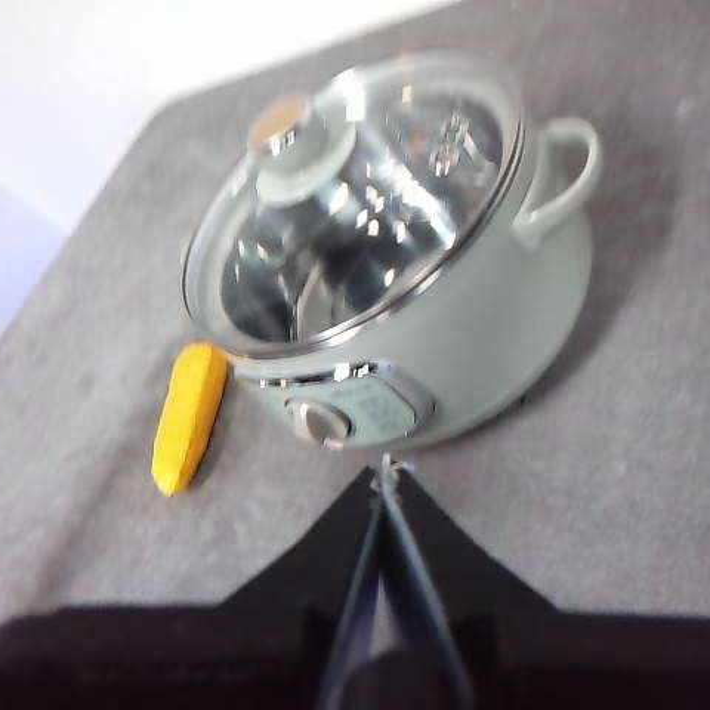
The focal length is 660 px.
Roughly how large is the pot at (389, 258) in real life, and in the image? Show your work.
Actual size ≈ 24.2 cm
Edges: (300, 436), (496, 66)
Size in the image = sqrt((496 - 300)^2 + (436 - 66)^2) = 419 px
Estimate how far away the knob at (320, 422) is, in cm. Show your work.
Actual size ≈ 3.8 cm
Edges: (287, 409), (349, 434)
Size in the image = sqrt((349 - 287)^2 + (434 - 409)^2) = 67 px
Distance from the camera = focal length * actual size / size in the image = 660 * 3.8 / 67 = 37.4 cm
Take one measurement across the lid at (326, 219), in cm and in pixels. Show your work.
Actual size ≈ 22.7 cm
Edges: (219, 341), (469, 57)
Size in the image = sqrt((469 - 219)^2 + (341 - 57)^2) = 378 px
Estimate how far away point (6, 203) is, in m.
1.181
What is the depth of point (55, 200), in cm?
122.0
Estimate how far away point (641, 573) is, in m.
0.332
